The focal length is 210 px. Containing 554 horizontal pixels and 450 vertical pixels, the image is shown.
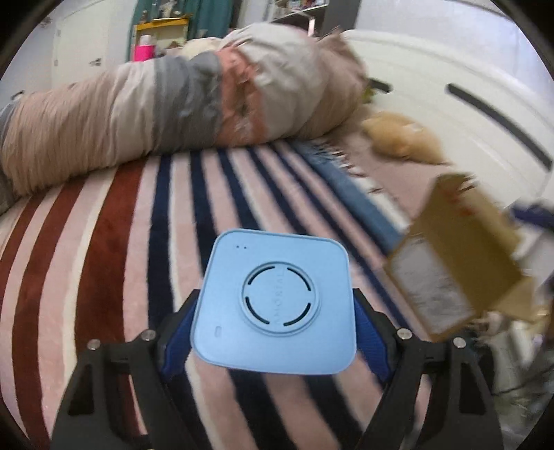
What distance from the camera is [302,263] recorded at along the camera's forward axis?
0.11 metres

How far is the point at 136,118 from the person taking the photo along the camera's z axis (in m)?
0.31

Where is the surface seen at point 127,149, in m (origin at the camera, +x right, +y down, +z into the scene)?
(-0.319, -0.182, 0.344)

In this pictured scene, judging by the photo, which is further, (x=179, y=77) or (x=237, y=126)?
(x=237, y=126)

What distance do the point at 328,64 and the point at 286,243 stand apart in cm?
56.0

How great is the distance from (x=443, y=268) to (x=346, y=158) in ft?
1.49

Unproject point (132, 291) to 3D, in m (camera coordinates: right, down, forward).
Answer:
(-0.168, 0.067, 0.200)

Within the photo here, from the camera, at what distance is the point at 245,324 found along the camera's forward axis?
9.2 centimetres

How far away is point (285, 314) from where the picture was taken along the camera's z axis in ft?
0.31

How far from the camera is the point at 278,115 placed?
45.9cm

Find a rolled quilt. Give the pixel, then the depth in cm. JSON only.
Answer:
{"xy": [180, 104], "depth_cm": 34.6}

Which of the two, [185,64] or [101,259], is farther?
[185,64]

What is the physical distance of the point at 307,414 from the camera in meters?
0.15

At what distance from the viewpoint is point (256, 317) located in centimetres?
9.3

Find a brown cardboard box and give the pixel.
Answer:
[461, 263]

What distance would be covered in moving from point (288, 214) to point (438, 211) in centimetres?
23.0

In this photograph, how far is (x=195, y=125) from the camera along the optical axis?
396mm

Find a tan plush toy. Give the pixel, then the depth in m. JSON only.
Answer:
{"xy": [405, 142], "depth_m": 0.431}

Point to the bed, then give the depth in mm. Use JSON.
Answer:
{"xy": [114, 263], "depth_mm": 219}

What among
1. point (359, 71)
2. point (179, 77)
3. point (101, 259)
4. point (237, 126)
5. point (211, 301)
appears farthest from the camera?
point (359, 71)

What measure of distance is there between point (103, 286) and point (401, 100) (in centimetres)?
116.4
